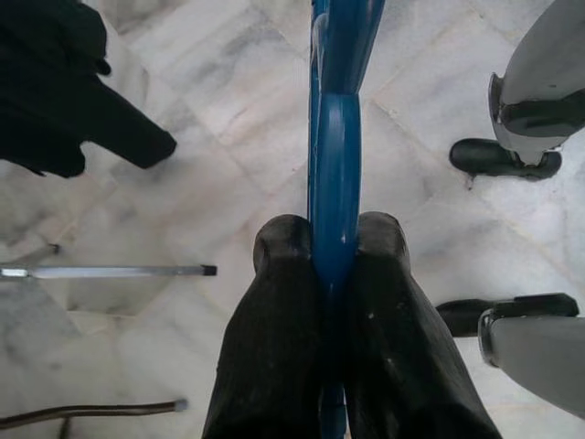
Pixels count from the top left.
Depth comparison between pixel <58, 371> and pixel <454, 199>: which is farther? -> pixel <58, 371>
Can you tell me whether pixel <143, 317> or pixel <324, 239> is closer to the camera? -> pixel <324, 239>
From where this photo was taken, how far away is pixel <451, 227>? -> around 71.0 cm
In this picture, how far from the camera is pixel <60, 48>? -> around 42.2 cm
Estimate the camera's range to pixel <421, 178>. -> around 73.3 cm
